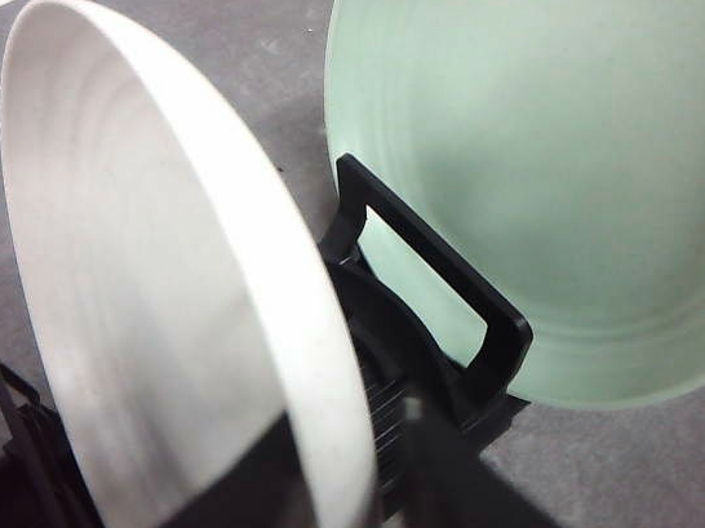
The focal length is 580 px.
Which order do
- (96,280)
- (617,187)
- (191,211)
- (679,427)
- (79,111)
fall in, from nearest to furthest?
(191,211)
(79,111)
(617,187)
(96,280)
(679,427)

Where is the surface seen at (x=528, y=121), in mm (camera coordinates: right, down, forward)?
(67, -54, 224)

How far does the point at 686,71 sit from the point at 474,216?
0.320 feet

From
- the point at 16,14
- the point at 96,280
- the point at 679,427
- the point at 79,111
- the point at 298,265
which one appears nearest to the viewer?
the point at 298,265

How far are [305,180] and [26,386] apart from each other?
171 mm

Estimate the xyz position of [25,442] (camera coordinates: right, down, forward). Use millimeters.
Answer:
(-111, 61, 202)

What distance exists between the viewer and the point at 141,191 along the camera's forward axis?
177 mm

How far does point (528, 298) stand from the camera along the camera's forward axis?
0.773 ft

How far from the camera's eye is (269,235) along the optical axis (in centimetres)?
9.1

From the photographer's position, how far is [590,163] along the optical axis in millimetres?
208

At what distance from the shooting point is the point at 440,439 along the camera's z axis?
10.0 centimetres

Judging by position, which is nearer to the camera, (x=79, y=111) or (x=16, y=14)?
(x=79, y=111)

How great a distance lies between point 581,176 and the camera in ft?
0.696

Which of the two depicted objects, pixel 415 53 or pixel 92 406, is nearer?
pixel 92 406

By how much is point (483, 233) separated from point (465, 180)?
0.080 ft

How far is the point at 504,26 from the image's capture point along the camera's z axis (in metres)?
0.219

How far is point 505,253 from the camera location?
0.244 m

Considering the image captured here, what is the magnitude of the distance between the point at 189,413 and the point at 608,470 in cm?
17.1

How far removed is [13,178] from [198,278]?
10.8cm

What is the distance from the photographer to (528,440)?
0.824 ft

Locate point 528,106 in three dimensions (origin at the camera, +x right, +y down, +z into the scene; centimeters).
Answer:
(6.7, -6.0, 22.2)

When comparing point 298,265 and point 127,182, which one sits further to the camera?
point 127,182

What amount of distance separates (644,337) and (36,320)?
9.08 inches
